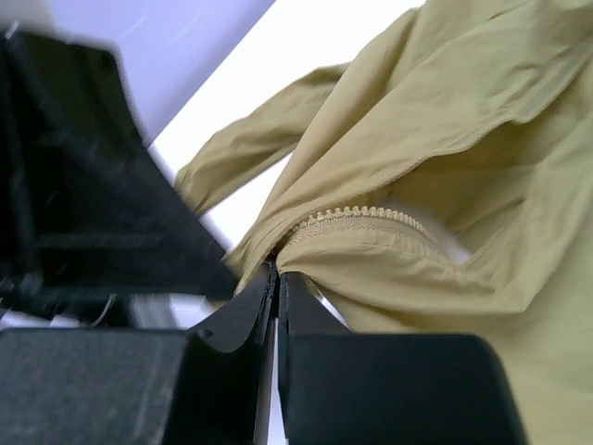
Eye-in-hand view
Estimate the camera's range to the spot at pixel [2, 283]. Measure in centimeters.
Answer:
14
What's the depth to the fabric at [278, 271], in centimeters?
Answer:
13
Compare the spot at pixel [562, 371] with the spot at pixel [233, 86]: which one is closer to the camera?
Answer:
spot at pixel [562, 371]
